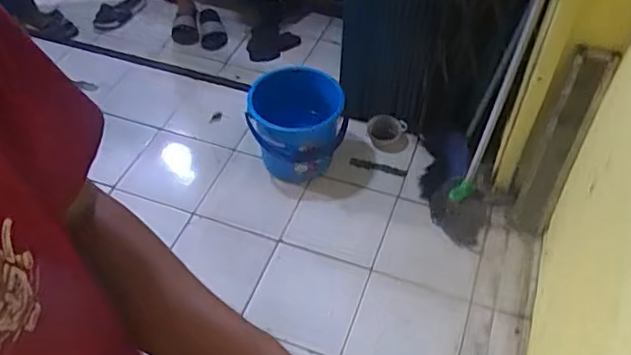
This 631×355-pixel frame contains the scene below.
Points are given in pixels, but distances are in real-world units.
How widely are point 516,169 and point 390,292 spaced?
0.556 metres

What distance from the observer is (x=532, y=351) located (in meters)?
1.487

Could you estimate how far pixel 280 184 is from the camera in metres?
1.824

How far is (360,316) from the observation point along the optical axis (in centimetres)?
155.2

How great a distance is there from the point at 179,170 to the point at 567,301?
1.273 meters

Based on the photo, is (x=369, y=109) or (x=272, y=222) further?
(x=369, y=109)

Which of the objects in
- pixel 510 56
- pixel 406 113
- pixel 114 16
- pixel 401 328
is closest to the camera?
pixel 401 328

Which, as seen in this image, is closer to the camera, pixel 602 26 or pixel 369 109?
pixel 602 26

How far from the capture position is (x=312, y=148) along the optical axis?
174.7cm

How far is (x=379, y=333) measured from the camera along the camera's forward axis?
4.994ft

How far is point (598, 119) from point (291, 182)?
0.899m

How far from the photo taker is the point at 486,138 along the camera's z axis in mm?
1824

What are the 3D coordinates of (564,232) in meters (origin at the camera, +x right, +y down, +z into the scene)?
(0.711, 0.156, 1.624)

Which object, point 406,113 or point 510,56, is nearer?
point 510,56

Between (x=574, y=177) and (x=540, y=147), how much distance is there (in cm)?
12.8

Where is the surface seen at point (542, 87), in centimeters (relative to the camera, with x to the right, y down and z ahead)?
(61.9, -24.6, 155.7)

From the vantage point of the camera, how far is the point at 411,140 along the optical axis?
76.48 inches

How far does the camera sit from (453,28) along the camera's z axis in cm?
175.9

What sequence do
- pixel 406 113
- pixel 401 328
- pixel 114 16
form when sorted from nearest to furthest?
pixel 401 328 < pixel 406 113 < pixel 114 16

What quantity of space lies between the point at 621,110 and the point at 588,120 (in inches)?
3.72

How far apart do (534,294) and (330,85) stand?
850 millimetres

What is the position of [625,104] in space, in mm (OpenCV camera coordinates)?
(783, -184, 1436)

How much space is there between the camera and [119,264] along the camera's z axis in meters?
0.429
